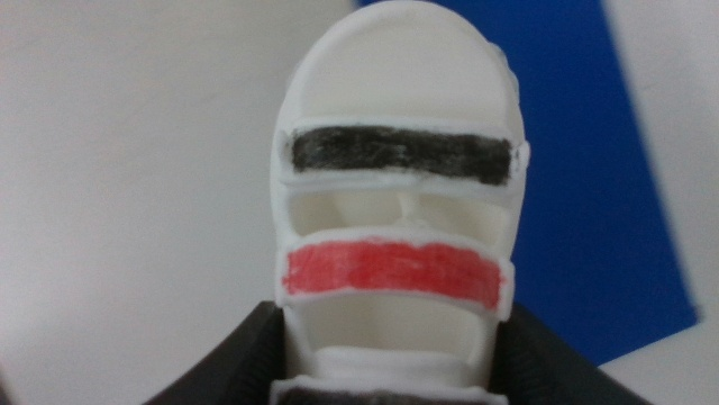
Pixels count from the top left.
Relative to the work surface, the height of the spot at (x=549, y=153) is 0.0 inches.
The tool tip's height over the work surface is 4.4 inches.
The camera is 9.0 inches above the work surface.
